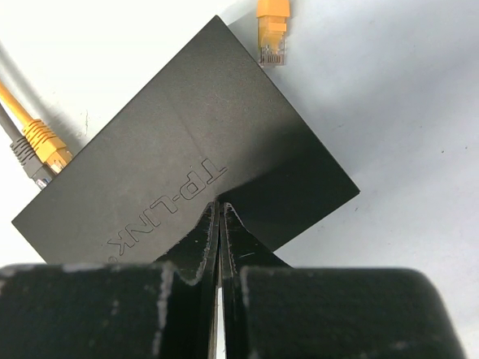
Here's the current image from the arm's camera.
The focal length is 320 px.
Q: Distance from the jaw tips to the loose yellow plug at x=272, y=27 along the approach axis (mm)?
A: Estimated 60 millimeters.
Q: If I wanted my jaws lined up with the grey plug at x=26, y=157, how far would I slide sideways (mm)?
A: Roughly 106 millimeters to the left.
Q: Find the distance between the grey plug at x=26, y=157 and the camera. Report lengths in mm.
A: Roughly 172 millimeters from the viewpoint.
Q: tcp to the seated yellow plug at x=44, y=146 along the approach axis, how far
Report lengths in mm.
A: Still 36 millimeters.
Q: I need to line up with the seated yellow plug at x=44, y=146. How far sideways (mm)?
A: That's 93 millimeters to the left.
